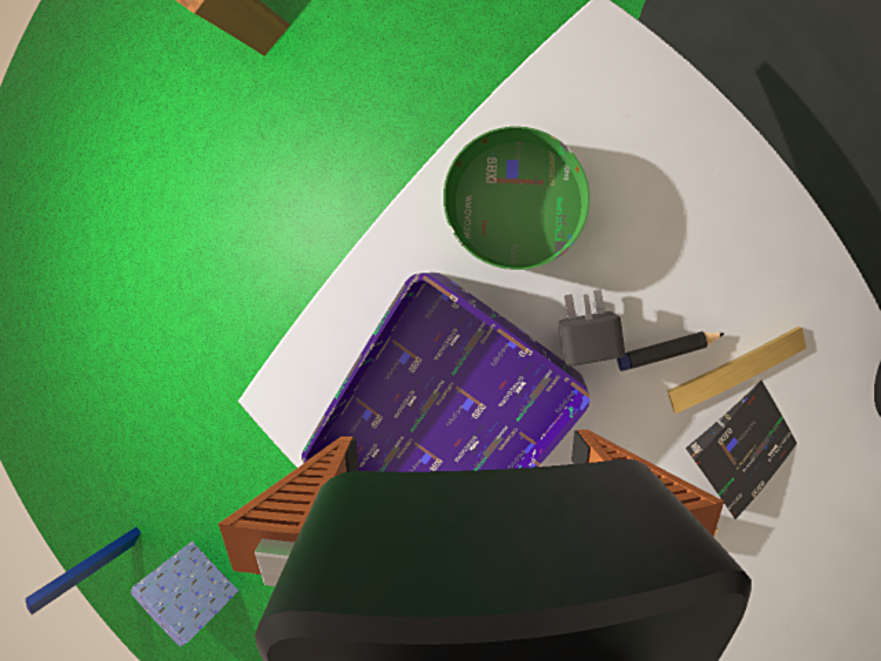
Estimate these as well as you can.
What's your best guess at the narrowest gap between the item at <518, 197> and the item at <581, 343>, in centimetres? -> 2.7 cm.
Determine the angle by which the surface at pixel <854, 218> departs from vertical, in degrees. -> 0 deg.
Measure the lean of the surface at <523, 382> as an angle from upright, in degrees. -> 90 deg.
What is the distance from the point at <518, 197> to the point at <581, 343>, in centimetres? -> 12.0 cm.
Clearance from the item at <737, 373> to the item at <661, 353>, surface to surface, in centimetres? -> 2.2 cm.
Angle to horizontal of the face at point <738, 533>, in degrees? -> 0 deg.
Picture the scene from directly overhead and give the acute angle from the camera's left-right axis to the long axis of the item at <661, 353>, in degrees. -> 17 deg.
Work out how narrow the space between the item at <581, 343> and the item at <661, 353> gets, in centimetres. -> 0.6 cm.
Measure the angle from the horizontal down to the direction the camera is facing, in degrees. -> 74 deg.
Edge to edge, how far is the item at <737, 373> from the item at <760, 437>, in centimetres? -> 0.9 cm.
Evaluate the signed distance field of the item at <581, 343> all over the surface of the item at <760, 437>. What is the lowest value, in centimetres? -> 11.2 cm.
